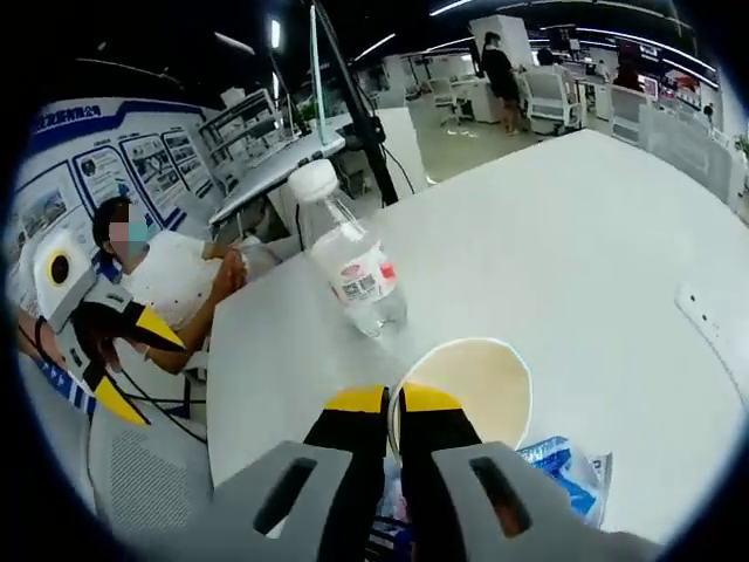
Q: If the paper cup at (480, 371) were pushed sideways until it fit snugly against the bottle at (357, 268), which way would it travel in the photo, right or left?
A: left
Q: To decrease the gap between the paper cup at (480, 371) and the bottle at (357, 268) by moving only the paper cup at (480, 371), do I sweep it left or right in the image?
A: left
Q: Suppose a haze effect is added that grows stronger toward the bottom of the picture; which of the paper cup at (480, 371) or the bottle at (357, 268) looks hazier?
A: the paper cup
